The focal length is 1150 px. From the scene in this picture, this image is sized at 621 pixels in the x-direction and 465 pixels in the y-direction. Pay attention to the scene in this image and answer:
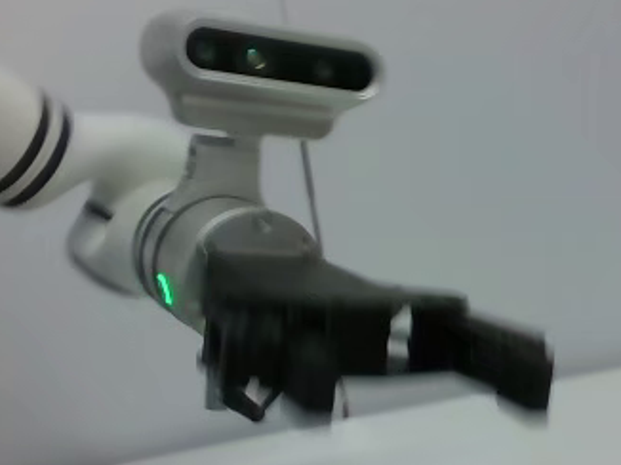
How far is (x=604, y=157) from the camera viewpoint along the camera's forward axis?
2.842 ft

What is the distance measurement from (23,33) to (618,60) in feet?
1.408

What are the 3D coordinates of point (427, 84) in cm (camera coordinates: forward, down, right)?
(85.1, -10.9, 8.6)

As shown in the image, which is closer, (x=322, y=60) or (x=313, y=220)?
(x=322, y=60)

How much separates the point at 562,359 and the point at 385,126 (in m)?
0.227

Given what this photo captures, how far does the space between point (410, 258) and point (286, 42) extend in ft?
1.352

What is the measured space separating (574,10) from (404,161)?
0.168 m

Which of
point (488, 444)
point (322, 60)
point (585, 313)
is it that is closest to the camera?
point (322, 60)

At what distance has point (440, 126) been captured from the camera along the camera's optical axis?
855 millimetres

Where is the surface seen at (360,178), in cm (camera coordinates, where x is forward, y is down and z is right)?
(85.5, -4.0, 3.7)

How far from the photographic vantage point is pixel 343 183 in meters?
0.854

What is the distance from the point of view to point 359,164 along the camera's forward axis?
0.854 meters

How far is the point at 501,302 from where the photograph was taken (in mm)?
874

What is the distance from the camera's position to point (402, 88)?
0.850m

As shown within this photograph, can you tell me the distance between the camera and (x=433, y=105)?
2.798 feet

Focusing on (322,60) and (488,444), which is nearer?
(322,60)

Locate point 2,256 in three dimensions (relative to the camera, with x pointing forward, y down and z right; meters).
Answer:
(0.828, 0.017, -0.214)

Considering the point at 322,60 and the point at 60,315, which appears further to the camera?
the point at 60,315

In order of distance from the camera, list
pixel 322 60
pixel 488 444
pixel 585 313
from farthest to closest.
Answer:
pixel 585 313, pixel 488 444, pixel 322 60

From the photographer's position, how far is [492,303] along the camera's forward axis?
873mm

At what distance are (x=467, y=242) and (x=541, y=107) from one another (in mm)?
116

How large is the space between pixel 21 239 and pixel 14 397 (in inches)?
4.48

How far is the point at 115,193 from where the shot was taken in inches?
22.21
